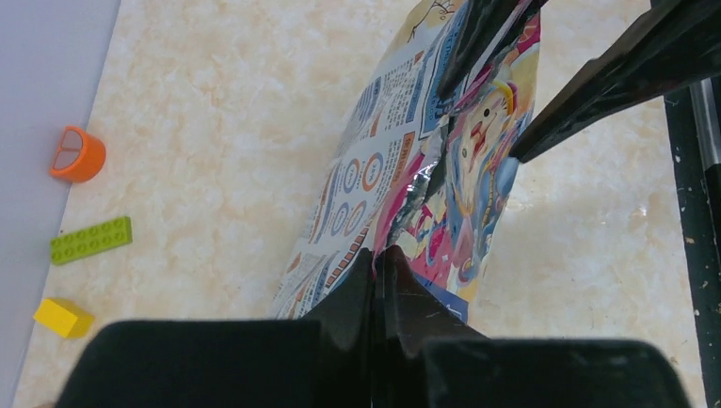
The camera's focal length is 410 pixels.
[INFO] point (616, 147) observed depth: 0.419 metres
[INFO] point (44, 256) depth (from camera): 0.497 metres
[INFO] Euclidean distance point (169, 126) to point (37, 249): 0.206 metres
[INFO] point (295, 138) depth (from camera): 0.490 metres
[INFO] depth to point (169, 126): 0.525 metres
